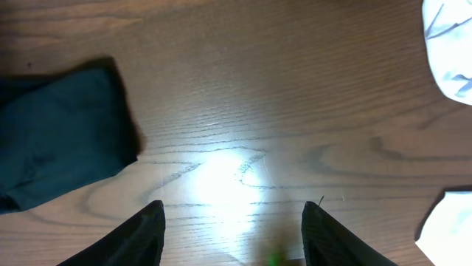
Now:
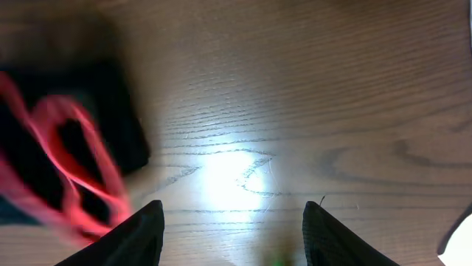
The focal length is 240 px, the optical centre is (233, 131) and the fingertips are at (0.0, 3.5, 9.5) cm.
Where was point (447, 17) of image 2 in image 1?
[406, 34]
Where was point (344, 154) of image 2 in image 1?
[328, 150]
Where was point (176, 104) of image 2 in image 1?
[181, 107]
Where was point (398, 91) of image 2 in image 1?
[371, 95]
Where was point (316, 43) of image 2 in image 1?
[302, 54]
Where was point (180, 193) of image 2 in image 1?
[183, 188]
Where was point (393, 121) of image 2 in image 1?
[369, 120]
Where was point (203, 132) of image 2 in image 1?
[205, 132]
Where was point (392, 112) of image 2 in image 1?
[367, 113]
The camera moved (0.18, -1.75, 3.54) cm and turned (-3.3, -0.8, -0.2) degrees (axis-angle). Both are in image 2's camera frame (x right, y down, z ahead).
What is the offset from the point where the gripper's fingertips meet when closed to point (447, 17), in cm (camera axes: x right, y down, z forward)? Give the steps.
In image 1: (406, 34)
Lens distortion: small
Without the rotation = (406, 34) rotated by (3.3, 0.8, 0.2) degrees = (416, 17)
Parallax in x = 416 - 447 = -31 px
Pixels from centre = 416 - 233 = 183 px
Depth = (focal length × move right - pixels from centre × move ahead) / parallax = (240 × 0.18 - 183 × 3.54) / (-31) = (43.2 - 647.82) / (-31) = -604.62 / (-31) = 19.5 cm
Right of the camera ≈ 17.5 cm
Down from the camera ≈ -9.4 cm
Offset = (right, down, depth) - fingertips = (17.5, -9.4, 19.5) - (0.0, 3.5, 9.5) = (17.5, -12.9, 10.0) cm
Would closing now pinch that exact spot? no
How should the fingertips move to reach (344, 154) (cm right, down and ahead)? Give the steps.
In image 1: (328, 150)
Lens distortion: small
Without the rotation = (328, 150) rotated by (3.3, 0.8, 0.2) degrees = (332, 137)
Parallax in y = 137 - 154 = -17 px
Pixels from centre = 137 - 131 = 6 px
Depth = (focal length × move down - pixels from centre × move ahead) / parallax = (240 × (-1.75) - 6 × 3.54) / (-17) = (-420 - 21.24) / (-17) = -441.24 / (-17) = 26.0 cm
Right of the camera = (x - centre x) × depth / focal length = (344 - 233) × 26.0 / 240 = 12.0 cm
Down from the camera = (y - centre y) × depth / focal length = (154 - 131) × 26.0 / 240 = 2.5 cm
Offset = (right, down, depth) - fingertips = (12.0, 2.5, 26.0) - (0.0, 3.5, 9.5) = (12.0, -1.0, 16.5) cm
Would closing now pinch that exact spot? no
